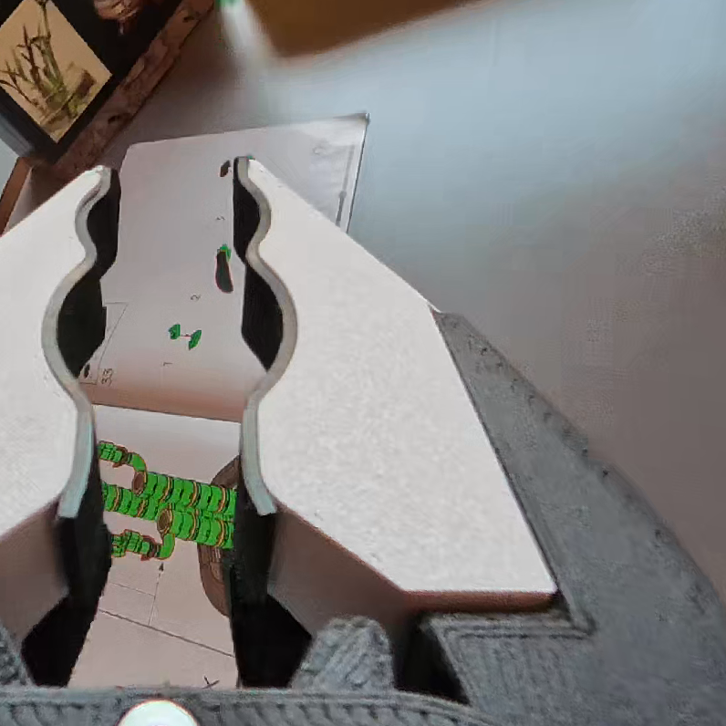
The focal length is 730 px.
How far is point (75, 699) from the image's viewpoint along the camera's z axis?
0.054 metres

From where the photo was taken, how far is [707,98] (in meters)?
0.370

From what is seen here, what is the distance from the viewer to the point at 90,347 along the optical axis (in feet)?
0.343

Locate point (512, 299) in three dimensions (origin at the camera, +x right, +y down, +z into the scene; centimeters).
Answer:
(6.1, -3.4, 35.7)

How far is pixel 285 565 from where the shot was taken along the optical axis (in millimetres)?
76

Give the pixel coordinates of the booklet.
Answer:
[292,167]

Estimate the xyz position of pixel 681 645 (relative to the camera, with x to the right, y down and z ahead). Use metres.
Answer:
(0.024, 0.021, 0.073)

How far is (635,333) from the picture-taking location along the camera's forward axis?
33.6 centimetres

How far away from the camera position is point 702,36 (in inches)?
15.16

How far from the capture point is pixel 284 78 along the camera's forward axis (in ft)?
1.517

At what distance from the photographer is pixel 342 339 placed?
9.4cm
